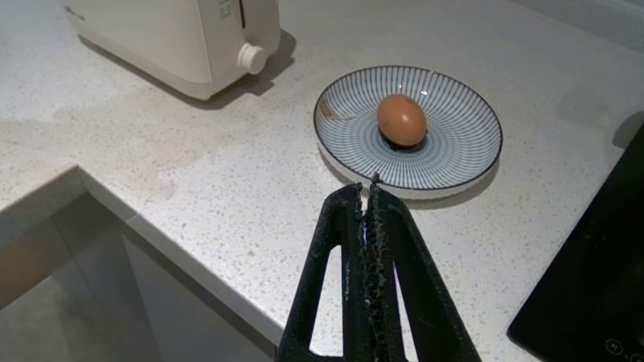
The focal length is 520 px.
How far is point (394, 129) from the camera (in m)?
0.491
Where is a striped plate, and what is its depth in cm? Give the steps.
Location: (429, 172)
Endpoints: (317, 101), (496, 160)
Size in the image = √((496 - 317)² + (160 - 101)²) = 188 px
Physical size ≈ 18.3 cm
Distance = focal length × physical size / size in the image = 520 × 18.3 / 188 = 50.6 cm
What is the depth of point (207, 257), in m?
0.428
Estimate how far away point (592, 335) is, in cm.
39.3
